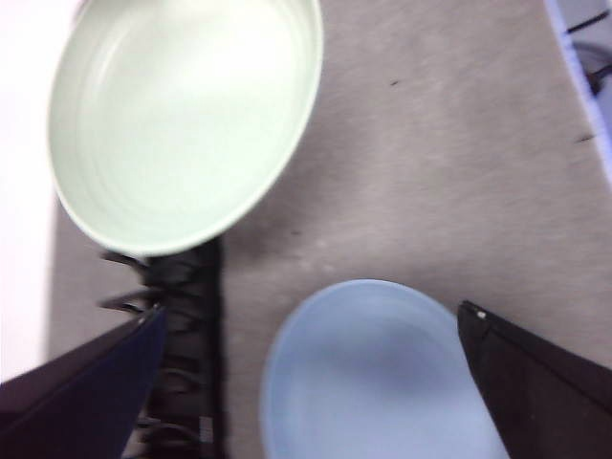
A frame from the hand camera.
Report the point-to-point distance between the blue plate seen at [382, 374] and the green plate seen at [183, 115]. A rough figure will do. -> 10in
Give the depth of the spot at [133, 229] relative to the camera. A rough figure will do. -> 11in
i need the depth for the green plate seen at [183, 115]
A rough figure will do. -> 12in
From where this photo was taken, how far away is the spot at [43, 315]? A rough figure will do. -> 28in
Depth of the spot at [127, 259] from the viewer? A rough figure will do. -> 20in
